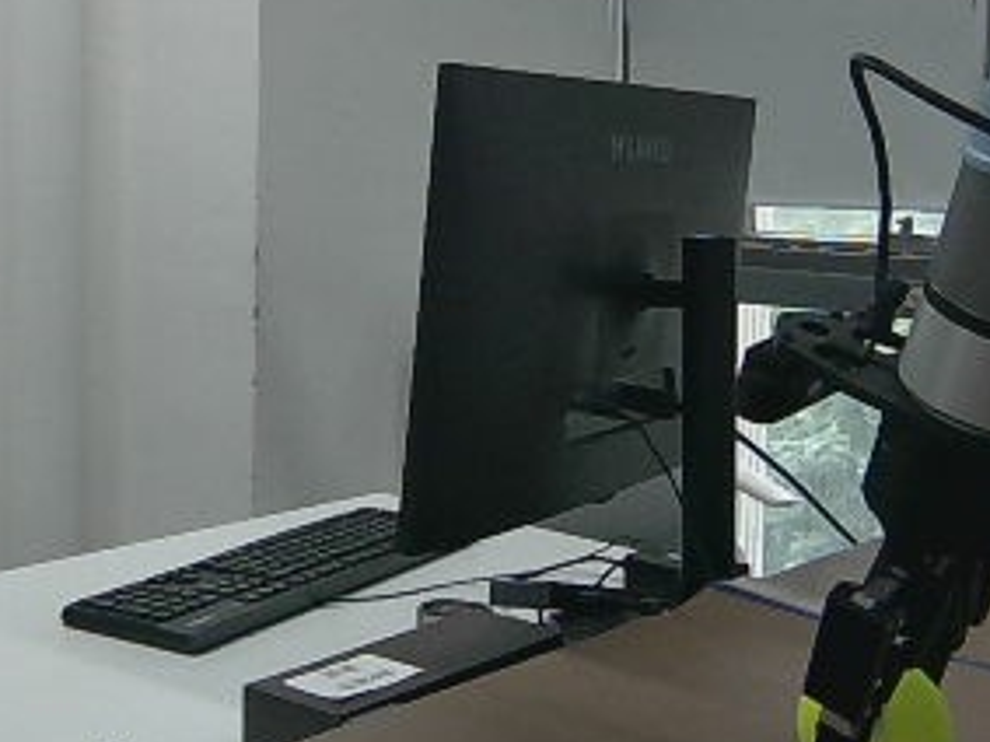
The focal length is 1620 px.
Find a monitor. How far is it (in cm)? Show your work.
Position in the image: (582, 204)
Edges: (567, 509), (605, 80)
Span in pixels = sqrt((605 - 567)**2 + (509 - 80)**2) = 431 px
Real span ~ 31.4 cm
Depth = focal length * real span / span in pixels = 1620 * 31.4 / 431 = 118.0 cm
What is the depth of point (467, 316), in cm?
105.1
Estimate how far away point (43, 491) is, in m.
2.608
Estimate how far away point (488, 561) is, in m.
1.478
